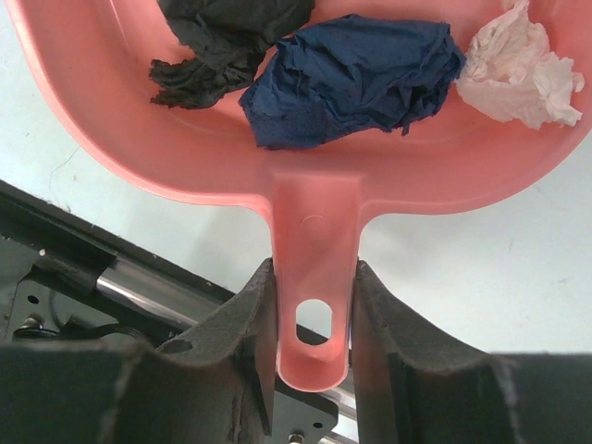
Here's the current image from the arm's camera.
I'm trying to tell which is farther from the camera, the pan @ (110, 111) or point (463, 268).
point (463, 268)
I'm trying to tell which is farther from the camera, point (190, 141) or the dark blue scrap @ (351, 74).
point (190, 141)
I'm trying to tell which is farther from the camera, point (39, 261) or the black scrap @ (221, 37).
point (39, 261)
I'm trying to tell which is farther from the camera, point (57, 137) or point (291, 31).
point (57, 137)
